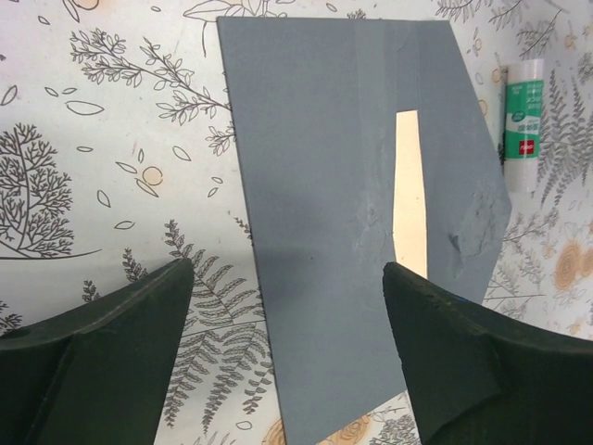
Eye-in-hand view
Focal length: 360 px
what's the side-to-side gap from the fingers to the green-and-white glue stick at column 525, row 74
=> 147 millimetres to the right
How far to go forward till I'm level with the green-and-white glue stick?
=> about 133 millimetres
